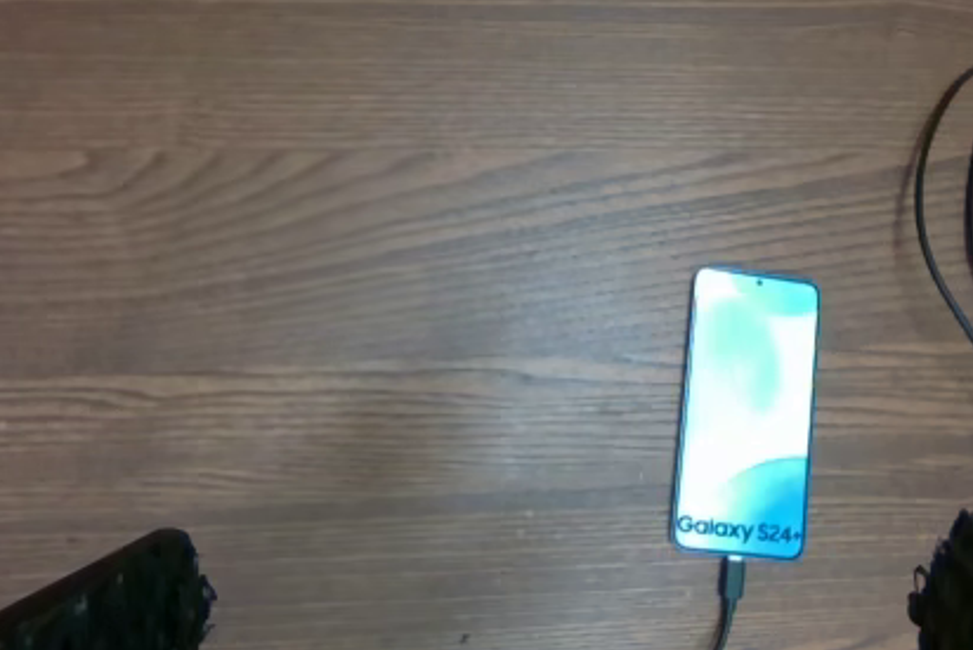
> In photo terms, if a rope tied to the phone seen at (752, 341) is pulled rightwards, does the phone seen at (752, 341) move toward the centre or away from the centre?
away from the centre
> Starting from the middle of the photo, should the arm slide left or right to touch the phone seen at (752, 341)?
right
